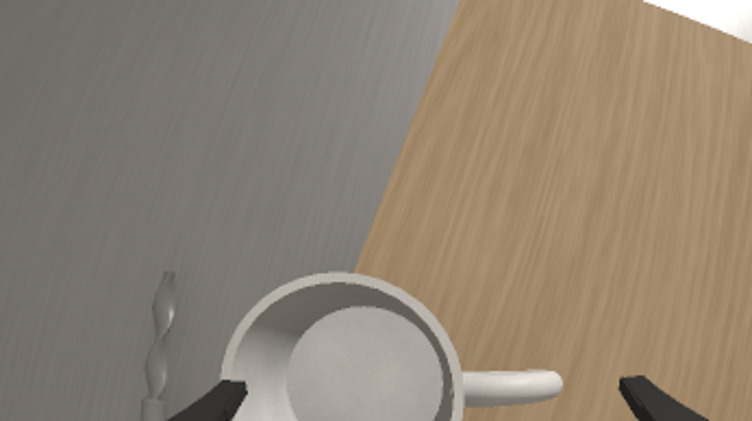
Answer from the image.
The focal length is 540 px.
**Question:** Relative to the hand, does the mug fall on the left or right?
**Answer:** Left

**Question:** Relative to the hand, does the drill bit fall on the left or right?
**Answer:** Left

**Question:** Relative to the hand, does the spot at [644, 220] fall on the left or right?
**Answer:** Right

**Question:** Relative to the hand, does the spot at [351, 146] fall on the left or right?
**Answer:** Left

**Question:** Vertical offset of the spot at [351, 146] w.r.t. gripper axis, end-effector frame. Answer in centimetres.
**Answer:** Up 5.0 centimeters

